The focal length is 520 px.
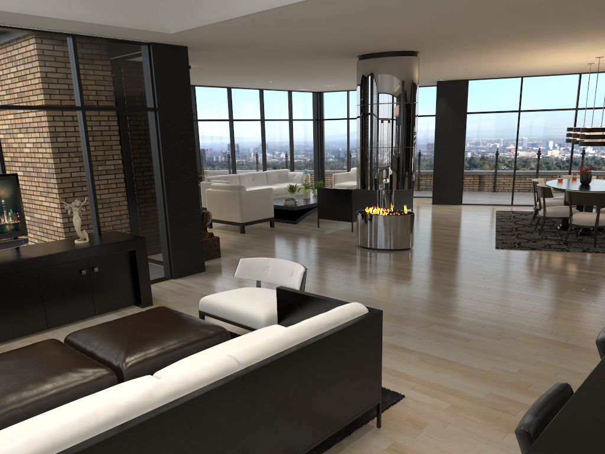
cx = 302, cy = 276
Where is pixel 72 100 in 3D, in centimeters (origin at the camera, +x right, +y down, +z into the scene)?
(-236, -181, 536)

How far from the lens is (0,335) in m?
4.55

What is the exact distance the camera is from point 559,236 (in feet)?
27.2

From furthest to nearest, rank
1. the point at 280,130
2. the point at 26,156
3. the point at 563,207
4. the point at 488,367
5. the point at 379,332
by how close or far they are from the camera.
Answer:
the point at 280,130 > the point at 563,207 > the point at 26,156 > the point at 488,367 > the point at 379,332

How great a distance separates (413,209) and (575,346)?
25.2 ft

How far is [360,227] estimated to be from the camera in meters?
7.87

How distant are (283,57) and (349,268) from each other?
123 inches

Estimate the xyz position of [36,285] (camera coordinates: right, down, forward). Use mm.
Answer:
(-2398, 79, 4700)

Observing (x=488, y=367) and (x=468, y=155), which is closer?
(x=488, y=367)

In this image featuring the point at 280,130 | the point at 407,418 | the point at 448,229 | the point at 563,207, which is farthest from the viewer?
the point at 280,130

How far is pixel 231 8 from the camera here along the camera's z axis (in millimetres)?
4693

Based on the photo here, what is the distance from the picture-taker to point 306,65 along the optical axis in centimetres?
819

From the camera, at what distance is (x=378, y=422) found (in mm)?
3135

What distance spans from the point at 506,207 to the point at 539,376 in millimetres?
8557

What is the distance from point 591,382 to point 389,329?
130 inches

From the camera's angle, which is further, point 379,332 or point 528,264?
point 528,264

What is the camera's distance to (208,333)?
353 centimetres

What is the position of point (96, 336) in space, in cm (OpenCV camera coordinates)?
(-136, 39, 346)

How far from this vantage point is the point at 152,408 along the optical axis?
195 centimetres

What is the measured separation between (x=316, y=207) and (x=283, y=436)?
833 centimetres

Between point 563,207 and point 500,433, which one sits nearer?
point 500,433

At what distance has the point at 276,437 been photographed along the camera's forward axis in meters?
2.44

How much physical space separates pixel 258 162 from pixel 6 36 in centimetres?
803
